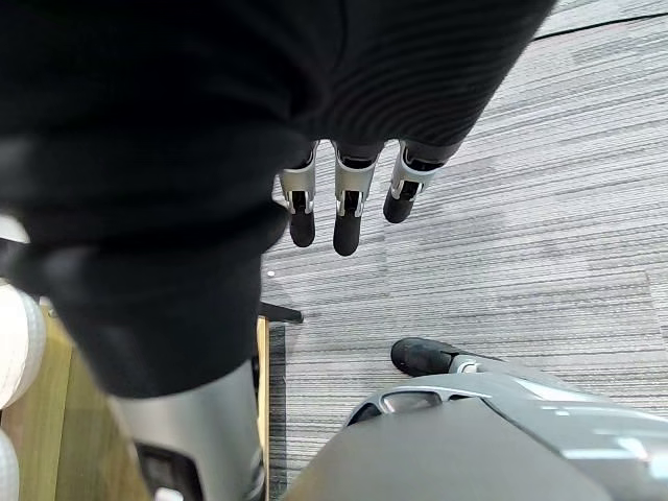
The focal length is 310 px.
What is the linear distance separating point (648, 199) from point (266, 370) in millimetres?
656

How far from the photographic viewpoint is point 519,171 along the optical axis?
21.26 inches

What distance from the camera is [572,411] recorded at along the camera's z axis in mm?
132

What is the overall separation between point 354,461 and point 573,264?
1.804ft

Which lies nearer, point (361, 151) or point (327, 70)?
point (327, 70)

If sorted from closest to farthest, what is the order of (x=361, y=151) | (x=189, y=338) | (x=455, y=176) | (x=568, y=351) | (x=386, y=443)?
(x=189, y=338) → (x=386, y=443) → (x=361, y=151) → (x=568, y=351) → (x=455, y=176)

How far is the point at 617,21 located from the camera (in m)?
0.532

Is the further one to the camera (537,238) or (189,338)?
(537,238)

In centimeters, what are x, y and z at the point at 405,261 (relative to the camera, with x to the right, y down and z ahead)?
(14.7, -0.2, 57.9)

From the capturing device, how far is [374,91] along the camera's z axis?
0.063 meters

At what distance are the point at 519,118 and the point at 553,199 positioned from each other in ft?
0.538

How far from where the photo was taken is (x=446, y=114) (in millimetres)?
73

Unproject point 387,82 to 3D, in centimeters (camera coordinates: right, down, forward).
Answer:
(1.2, -3.5, 6.1)

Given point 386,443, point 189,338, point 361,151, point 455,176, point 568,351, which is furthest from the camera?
point 455,176

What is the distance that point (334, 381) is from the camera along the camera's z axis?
582 millimetres

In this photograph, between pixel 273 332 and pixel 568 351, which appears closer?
pixel 568 351

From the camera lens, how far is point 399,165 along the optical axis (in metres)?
0.140

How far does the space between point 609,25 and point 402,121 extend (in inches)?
30.17

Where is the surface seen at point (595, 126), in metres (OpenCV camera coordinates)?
(0.441, -0.222, 0.510)

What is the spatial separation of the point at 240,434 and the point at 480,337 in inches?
20.62

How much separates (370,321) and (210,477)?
20.96 inches

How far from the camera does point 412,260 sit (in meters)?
0.575

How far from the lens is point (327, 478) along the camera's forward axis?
0.075 m
